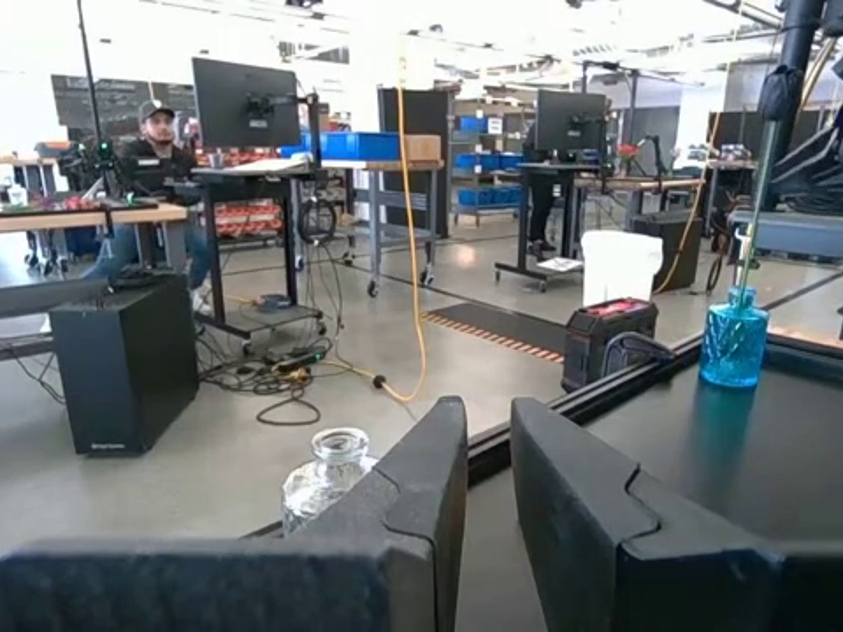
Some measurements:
Prompt: What's your best estimate of how long the blue vase is in cm? Round it.
Response: 11 centimeters.

Prompt: what depth is the blue vase at
Report lengths in cm. Round it.
Response: 63 centimeters.

